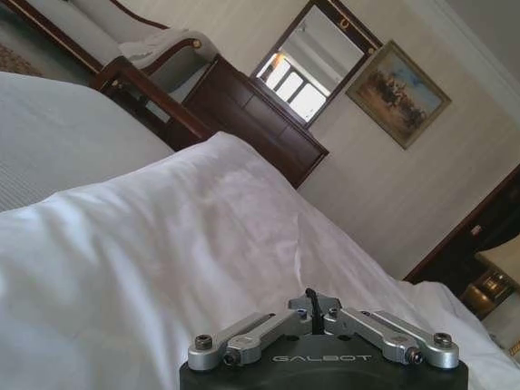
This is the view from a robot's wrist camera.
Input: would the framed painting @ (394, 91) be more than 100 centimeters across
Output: No
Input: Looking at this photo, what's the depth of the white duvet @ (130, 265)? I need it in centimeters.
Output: About 30.7 centimeters
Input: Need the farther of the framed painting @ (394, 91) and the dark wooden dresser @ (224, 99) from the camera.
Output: The framed painting
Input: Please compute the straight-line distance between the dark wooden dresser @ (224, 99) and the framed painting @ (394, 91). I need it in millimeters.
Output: About 1573 millimeters
